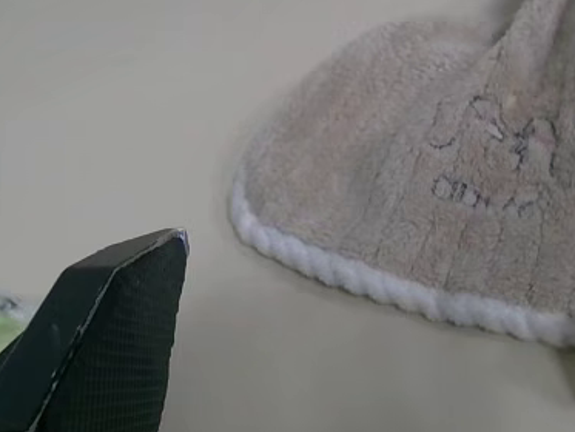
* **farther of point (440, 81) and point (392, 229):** Point (440, 81).
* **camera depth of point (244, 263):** 205 millimeters.
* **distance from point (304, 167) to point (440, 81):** 61 millimeters.
